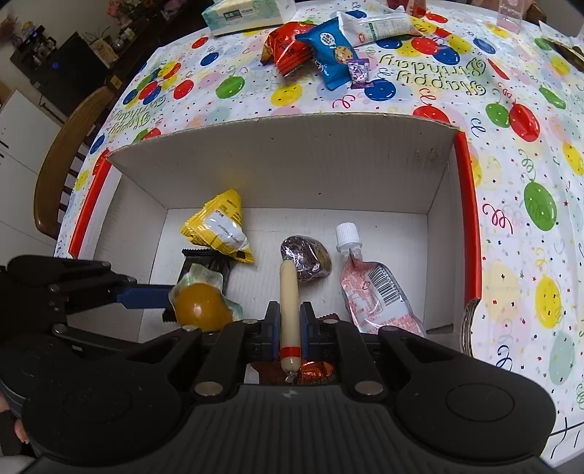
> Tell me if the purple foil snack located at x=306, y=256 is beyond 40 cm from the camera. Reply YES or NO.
NO
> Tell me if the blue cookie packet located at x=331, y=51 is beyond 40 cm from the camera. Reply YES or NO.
NO
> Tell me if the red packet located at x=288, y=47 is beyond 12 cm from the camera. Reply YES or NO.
YES
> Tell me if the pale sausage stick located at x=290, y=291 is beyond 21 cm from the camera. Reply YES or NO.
NO
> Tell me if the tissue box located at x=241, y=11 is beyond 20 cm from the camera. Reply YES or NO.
YES
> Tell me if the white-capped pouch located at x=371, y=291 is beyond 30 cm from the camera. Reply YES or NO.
NO
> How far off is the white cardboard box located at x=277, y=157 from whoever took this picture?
~18.5 cm
